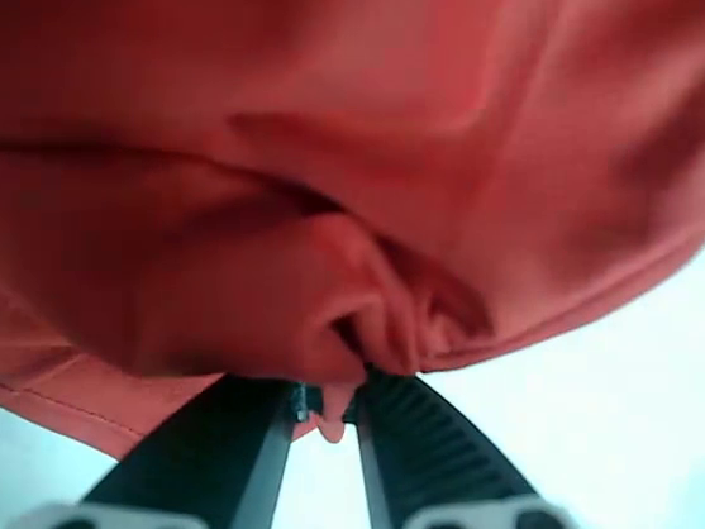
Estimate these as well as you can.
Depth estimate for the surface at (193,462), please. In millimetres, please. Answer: Approx. 90 millimetres.
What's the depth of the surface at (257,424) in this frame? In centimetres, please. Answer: Approx. 10.1 centimetres.
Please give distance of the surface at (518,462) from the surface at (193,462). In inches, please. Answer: Approx. 3.9 inches.
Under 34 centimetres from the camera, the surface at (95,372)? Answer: Yes.
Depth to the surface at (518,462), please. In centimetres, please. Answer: Approx. 15.6 centimetres.
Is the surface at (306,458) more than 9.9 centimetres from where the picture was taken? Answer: Yes.
